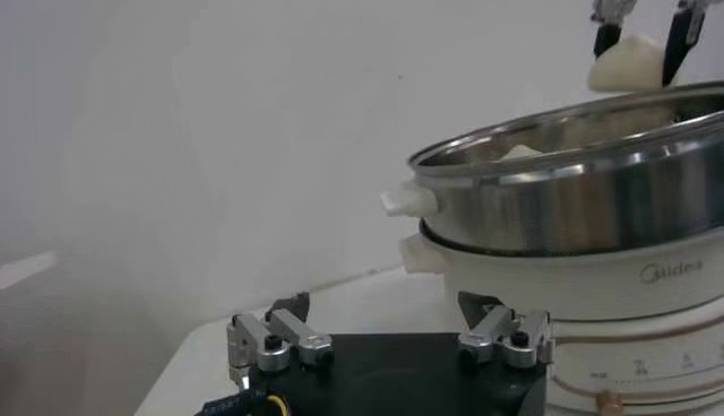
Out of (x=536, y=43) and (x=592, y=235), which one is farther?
(x=536, y=43)

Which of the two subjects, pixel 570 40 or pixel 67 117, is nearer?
pixel 67 117

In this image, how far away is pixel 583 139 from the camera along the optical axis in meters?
0.455

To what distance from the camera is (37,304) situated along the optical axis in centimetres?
64.9

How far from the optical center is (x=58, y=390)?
0.687 metres

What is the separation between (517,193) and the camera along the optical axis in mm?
261

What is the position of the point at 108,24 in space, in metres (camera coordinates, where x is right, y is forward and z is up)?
(-0.398, 0.568, 0.289)

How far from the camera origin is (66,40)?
0.567 meters

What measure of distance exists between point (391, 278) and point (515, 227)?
0.395 meters

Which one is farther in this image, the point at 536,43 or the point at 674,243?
the point at 536,43

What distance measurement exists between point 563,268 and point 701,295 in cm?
8.9

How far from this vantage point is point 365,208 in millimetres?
668

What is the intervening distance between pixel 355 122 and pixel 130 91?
1.197 feet

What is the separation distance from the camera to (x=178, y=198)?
0.633 metres

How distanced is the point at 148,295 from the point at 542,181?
0.680 meters

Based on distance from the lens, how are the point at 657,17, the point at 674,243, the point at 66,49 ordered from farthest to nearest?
1. the point at 657,17
2. the point at 66,49
3. the point at 674,243

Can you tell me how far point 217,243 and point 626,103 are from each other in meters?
0.633

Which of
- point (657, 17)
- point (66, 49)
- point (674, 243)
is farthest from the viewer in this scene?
point (657, 17)

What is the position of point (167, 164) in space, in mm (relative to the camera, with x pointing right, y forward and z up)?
(-331, 620, 79)

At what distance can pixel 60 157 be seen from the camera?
60.1 cm

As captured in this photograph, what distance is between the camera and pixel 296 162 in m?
0.638

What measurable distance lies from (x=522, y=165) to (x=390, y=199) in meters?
0.136

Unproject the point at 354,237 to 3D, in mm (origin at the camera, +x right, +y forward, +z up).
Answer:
(-20, 677, -48)
